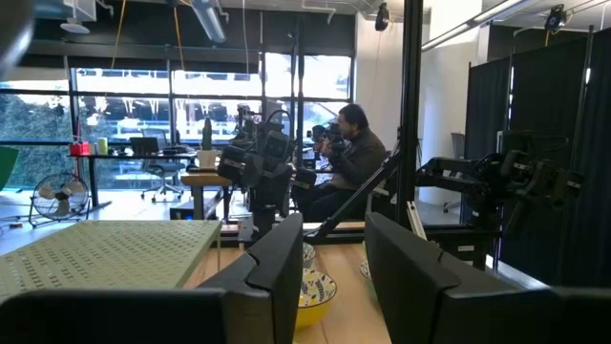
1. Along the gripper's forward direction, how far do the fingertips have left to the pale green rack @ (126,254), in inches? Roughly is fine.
8
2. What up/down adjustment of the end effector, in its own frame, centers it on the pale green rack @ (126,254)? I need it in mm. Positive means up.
-153
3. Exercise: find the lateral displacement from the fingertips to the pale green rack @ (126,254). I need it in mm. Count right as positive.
-221
